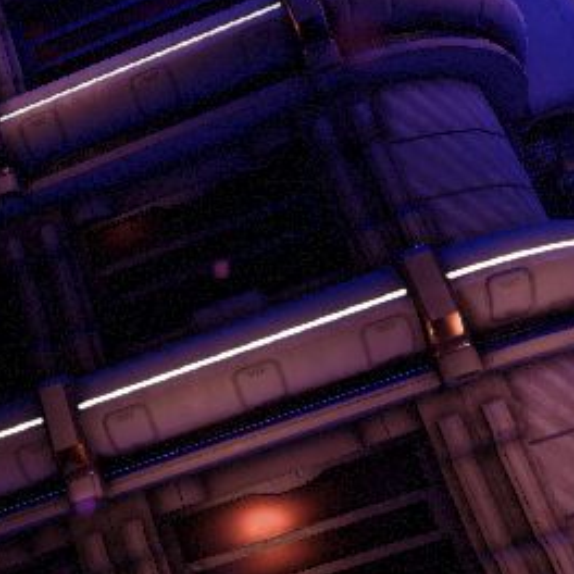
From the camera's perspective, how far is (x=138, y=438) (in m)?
8.86

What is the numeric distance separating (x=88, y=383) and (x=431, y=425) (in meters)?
4.58

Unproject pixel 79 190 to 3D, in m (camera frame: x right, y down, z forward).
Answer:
(-3.28, -1.48, 10.68)

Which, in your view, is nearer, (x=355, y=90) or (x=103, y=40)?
(x=355, y=90)

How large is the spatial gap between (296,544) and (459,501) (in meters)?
2.20

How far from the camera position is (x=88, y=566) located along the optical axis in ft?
29.1

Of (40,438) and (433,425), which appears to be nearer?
(40,438)

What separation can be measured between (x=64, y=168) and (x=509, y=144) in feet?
24.3

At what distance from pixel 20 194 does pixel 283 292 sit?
165 inches

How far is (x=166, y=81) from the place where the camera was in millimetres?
10508

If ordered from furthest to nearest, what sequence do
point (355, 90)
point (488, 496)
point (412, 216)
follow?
point (355, 90), point (412, 216), point (488, 496)

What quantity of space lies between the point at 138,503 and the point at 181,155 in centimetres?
533

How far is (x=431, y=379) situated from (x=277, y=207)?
361 cm

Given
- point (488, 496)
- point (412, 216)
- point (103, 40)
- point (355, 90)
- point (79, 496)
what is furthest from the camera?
point (103, 40)

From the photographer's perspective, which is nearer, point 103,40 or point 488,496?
point 488,496

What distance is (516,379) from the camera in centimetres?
991

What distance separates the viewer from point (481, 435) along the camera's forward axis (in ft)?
30.8

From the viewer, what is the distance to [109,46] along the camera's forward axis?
12.2 metres

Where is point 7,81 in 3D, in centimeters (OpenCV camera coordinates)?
(-476, -344, 1157)

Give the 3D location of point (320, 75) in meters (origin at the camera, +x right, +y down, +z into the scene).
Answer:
(0.36, -2.93, 10.51)

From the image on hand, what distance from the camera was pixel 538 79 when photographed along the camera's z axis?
2076cm

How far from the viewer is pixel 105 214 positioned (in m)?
10.9

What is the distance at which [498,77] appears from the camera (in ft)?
41.7
